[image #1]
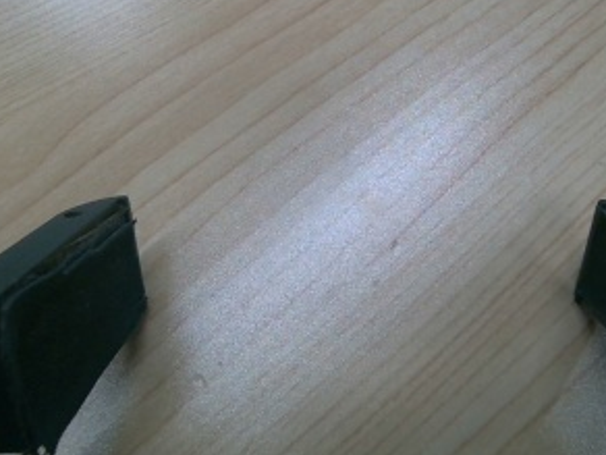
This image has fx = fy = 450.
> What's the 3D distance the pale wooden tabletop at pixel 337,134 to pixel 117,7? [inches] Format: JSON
{"answer_in": 3.0}
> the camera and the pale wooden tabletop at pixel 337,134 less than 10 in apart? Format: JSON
{"answer": true}
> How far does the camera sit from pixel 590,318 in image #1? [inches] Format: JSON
{"answer_in": 3.8}
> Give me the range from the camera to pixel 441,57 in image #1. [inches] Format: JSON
{"answer_in": 4.9}
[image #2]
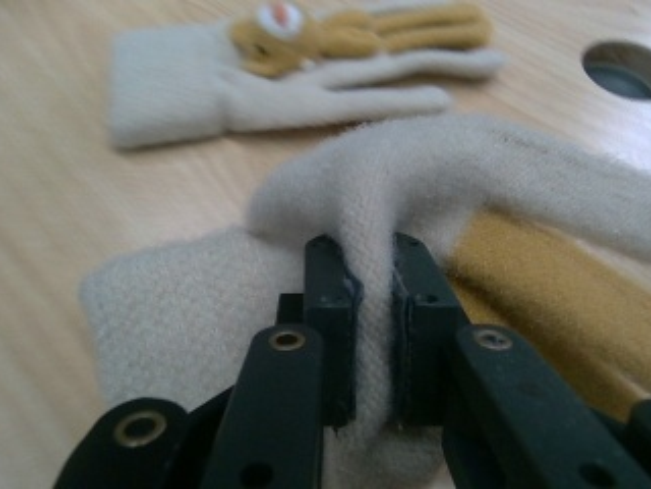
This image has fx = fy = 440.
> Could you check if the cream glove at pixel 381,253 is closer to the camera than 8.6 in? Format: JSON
{"answer": true}
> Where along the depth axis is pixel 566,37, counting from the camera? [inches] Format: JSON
{"answer_in": 10.0}
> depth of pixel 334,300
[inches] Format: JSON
{"answer_in": 3.2}
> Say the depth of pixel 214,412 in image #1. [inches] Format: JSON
{"answer_in": 3.6}
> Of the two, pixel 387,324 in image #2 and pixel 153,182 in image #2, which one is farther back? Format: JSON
{"answer": "pixel 153,182 in image #2"}
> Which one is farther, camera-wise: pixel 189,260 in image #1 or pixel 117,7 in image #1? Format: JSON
{"answer": "pixel 117,7 in image #1"}
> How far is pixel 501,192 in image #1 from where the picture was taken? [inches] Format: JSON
{"answer_in": 4.3}
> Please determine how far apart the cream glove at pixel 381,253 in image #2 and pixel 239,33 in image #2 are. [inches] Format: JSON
{"answer_in": 6.7}
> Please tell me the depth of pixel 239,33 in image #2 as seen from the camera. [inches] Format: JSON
{"answer_in": 8.5}
